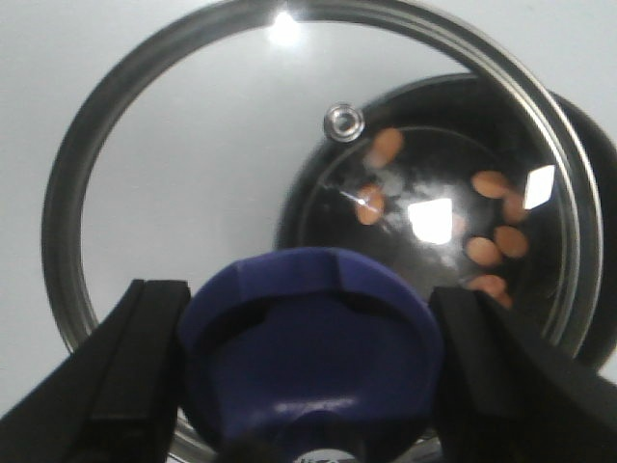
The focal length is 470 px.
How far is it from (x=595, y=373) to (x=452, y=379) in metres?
0.024

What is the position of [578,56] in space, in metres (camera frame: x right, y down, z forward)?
(0.170, -0.097, 0.300)

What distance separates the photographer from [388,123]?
289mm

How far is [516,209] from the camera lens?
0.296 metres

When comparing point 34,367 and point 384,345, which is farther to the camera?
point 34,367

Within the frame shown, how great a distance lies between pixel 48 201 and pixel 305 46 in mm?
197

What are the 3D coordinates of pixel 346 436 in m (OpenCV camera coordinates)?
(0.007, 0.045, 0.095)

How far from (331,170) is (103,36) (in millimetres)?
165

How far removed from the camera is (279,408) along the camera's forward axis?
0.321 feet

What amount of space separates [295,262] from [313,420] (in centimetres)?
3.3

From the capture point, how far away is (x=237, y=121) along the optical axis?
30.0cm

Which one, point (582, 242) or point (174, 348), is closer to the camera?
point (174, 348)

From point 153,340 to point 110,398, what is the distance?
14mm

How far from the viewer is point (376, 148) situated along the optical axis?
0.969 ft

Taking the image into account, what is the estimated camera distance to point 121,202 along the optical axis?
0.986 ft

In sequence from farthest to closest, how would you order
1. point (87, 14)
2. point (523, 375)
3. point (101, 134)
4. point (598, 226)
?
point (87, 14), point (598, 226), point (101, 134), point (523, 375)

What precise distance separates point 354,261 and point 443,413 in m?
0.034

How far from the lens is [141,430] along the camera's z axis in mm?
75

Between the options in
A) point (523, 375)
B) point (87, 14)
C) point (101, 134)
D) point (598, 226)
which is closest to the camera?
point (523, 375)

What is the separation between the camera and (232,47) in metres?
0.300

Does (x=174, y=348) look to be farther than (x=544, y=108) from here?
No

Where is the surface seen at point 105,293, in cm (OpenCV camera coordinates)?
(-12.9, 5.3, 30.1)

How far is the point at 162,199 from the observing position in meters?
0.301
